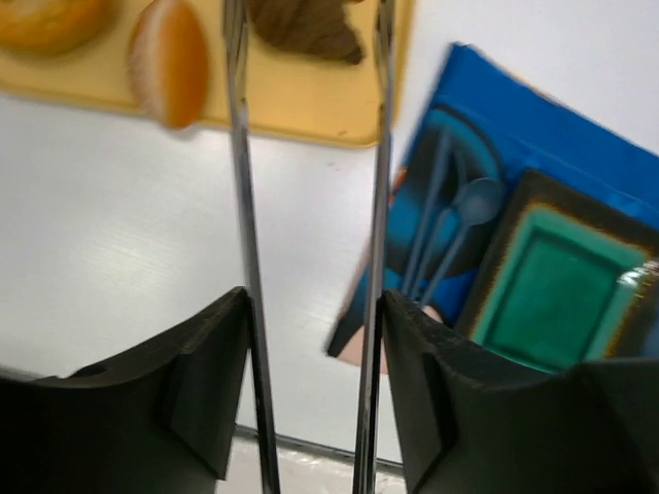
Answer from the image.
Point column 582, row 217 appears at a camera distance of 0.367 m.
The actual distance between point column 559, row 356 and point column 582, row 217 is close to 0.140 m.
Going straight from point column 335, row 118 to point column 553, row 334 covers 0.295 m.
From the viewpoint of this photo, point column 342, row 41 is 0.285 m away.
